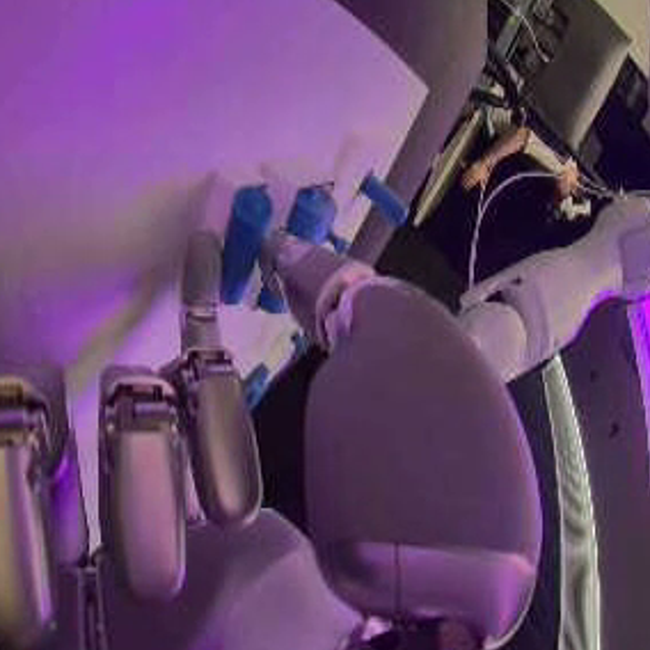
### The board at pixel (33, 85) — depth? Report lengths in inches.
1.5 in

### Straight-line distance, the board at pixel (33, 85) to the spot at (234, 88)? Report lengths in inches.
2.6 in

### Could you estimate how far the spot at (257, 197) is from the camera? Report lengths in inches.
4.4 in

